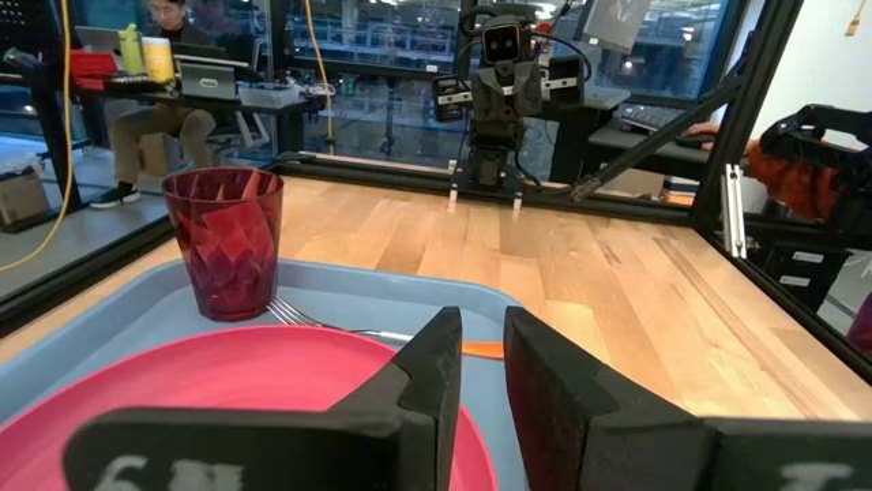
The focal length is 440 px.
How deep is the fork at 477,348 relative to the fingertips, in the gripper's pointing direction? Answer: 220 mm or so.
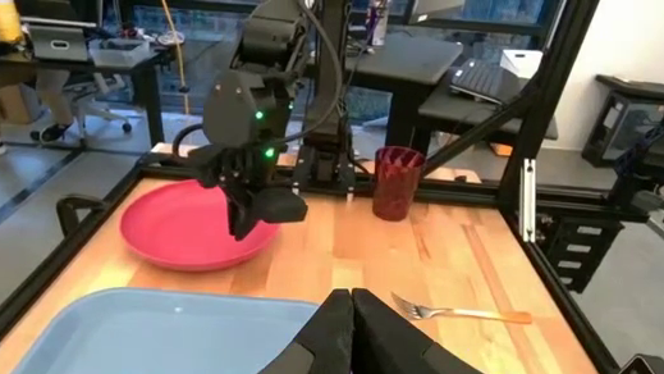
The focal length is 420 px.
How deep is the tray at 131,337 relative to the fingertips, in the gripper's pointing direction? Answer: 316 mm or so.
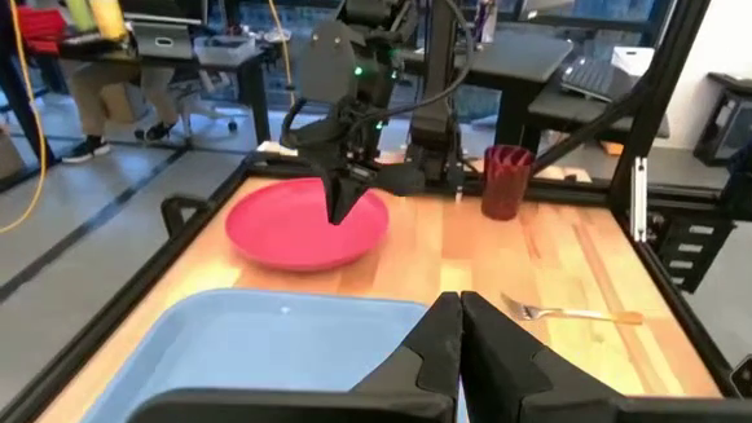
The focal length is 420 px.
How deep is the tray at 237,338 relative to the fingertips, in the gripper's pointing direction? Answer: 317 mm or so.
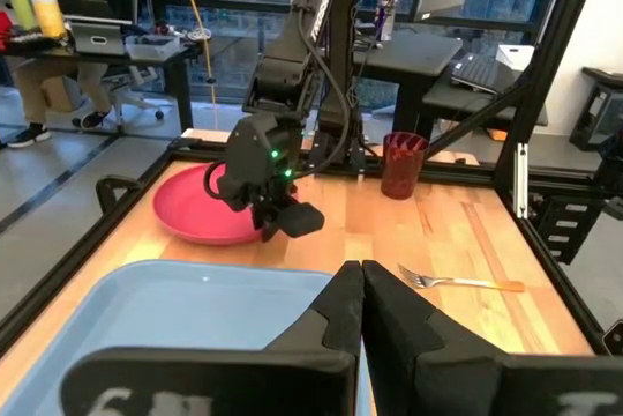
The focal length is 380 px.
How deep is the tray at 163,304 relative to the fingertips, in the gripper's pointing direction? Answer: 316 mm or so.
